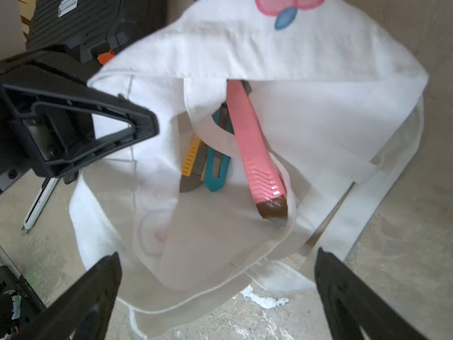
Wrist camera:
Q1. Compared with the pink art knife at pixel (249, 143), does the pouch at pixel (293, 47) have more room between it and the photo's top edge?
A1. No.

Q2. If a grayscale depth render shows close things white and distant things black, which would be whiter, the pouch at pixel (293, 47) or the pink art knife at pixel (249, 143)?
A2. The pouch.

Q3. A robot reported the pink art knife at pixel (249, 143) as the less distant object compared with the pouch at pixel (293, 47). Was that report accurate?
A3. No.

